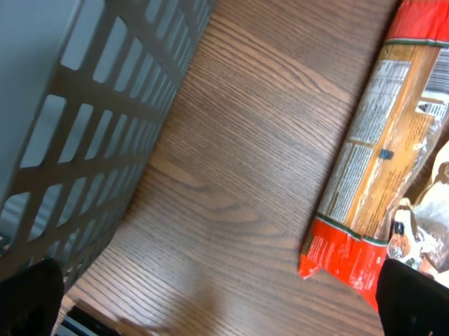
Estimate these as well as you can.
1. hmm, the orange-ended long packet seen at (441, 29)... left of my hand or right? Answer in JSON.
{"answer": "right"}
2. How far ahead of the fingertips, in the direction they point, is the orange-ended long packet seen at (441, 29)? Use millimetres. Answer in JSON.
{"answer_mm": 210}
